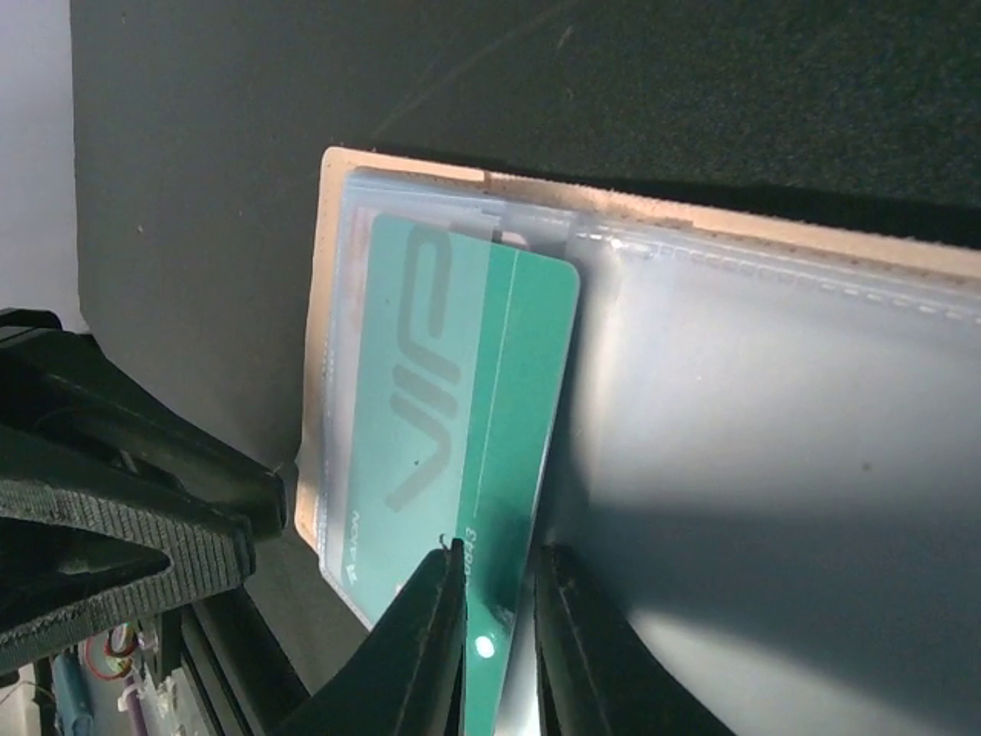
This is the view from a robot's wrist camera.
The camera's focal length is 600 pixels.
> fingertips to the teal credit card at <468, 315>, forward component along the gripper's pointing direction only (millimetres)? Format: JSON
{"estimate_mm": 21}
